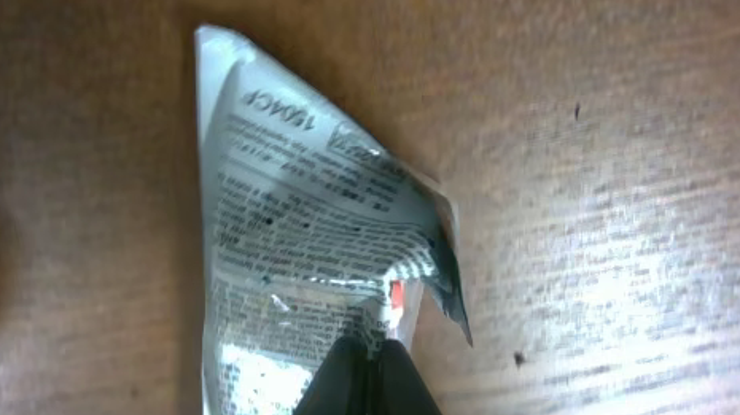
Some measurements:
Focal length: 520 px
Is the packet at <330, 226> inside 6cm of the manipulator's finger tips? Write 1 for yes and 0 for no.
1
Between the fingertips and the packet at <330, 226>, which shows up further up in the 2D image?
the packet at <330, 226>
